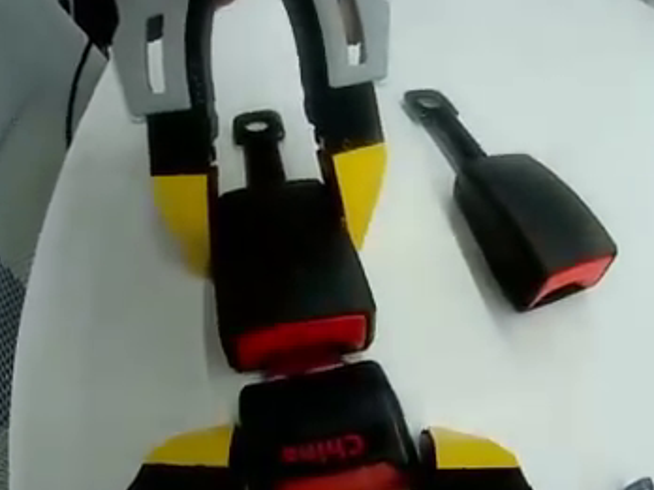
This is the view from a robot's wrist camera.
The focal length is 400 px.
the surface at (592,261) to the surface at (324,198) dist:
4.4 in
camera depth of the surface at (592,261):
5.3 in
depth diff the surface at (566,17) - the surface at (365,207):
7.8 in
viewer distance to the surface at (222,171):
7.7 in
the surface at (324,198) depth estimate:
6.0 in
